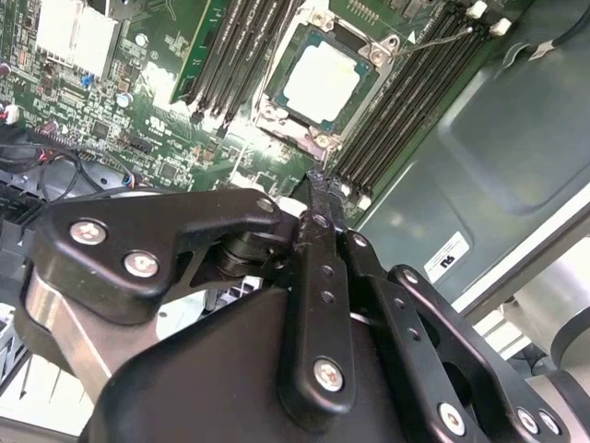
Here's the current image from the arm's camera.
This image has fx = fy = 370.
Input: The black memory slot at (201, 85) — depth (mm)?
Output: 259 mm
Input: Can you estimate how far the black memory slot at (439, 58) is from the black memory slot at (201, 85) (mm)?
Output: 166 mm
